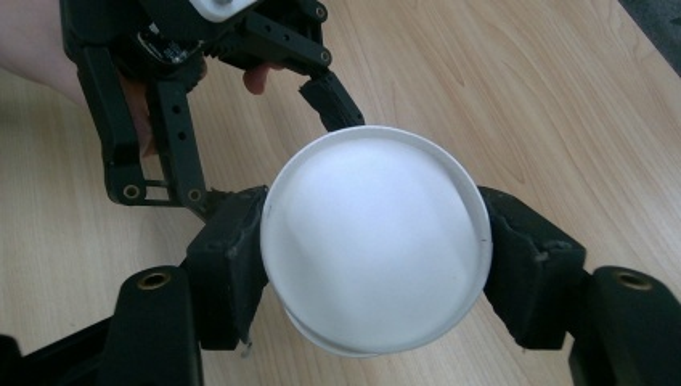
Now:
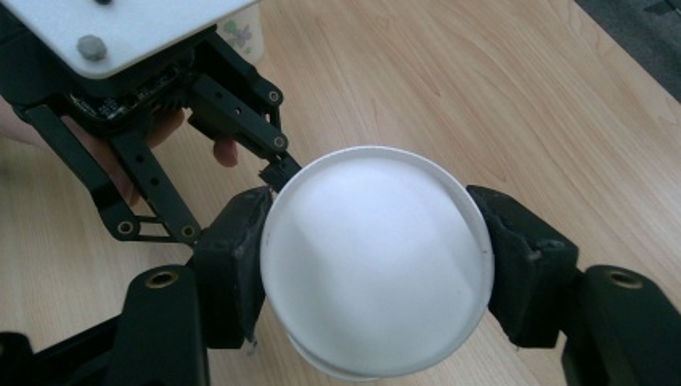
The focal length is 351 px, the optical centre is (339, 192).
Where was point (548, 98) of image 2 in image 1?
[577, 100]
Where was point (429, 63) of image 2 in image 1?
[456, 49]
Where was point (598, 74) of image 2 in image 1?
[632, 80]
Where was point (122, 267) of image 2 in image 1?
[112, 232]
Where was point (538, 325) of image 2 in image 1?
on the gripper
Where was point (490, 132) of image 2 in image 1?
[513, 129]
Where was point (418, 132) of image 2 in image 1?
[437, 122]
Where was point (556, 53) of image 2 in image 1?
[590, 53]
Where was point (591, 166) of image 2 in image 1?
[614, 176]
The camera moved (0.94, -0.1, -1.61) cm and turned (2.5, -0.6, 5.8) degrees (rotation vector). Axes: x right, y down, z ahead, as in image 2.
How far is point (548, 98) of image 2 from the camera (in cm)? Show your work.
In image 1: (577, 100)
Lens distortion: small
Without the rotation = (577, 100) rotated by (-2.5, 0.6, -5.8) degrees = (570, 92)
Parallax in x = 570 - 548 = 22 px
Pixels from centre = 570 - 339 = 231 px
Depth = (focal length × move right - pixels from centre × move ahead) / parallax = (351 × 0.94 - 231 × (-1.61)) / 22 = (329.94 - (-371.91)) / 22 = 701.85 / 22 = 31.9 cm
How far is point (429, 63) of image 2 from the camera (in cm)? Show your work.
In image 1: (456, 49)
Lens distortion: small
Without the rotation = (456, 49) rotated by (-2.5, 0.6, -5.8) degrees = (444, 55)
Parallax in x = 444 - 429 = 15 px
Pixels from centre = 444 - 339 = 105 px
Depth = (focal length × move right - pixels from centre × move ahead) / parallax = (351 × 0.94 - 105 × (-1.61)) / 15 = (329.94 - (-169.05)) / 15 = 498.99 / 15 = 33.3 cm
